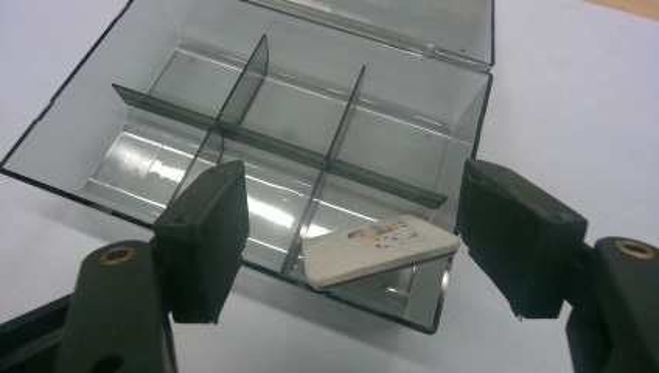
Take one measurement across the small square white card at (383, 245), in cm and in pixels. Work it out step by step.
Actual size ≈ 5.7 cm
Edges: (305, 266), (445, 230)
Size in pixels = √((445 − 305)² + (266 − 230)²) = 145 px
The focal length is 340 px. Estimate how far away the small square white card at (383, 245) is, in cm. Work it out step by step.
Depth = focal length × actual size ÷ size in pixels = 340 × 5.7 ÷ 145 = 13.4 cm
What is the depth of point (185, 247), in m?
0.067
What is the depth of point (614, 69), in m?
0.222
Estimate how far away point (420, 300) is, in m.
0.144
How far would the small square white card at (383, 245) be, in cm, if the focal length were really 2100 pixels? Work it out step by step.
Depth = focal length × actual size ÷ size in pixels = 2100 × 5.7 ÷ 145 = 82.6 cm
